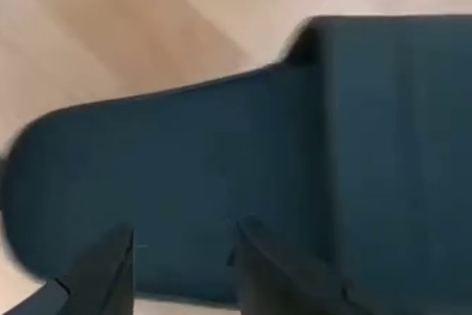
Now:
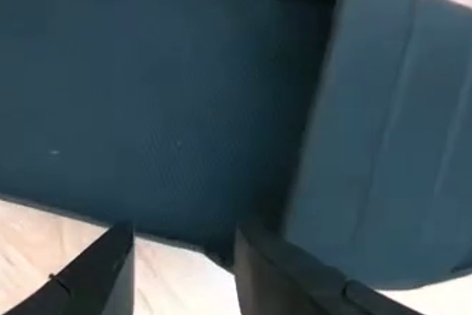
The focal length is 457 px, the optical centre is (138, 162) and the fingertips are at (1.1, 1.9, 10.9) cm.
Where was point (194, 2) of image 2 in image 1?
[233, 92]
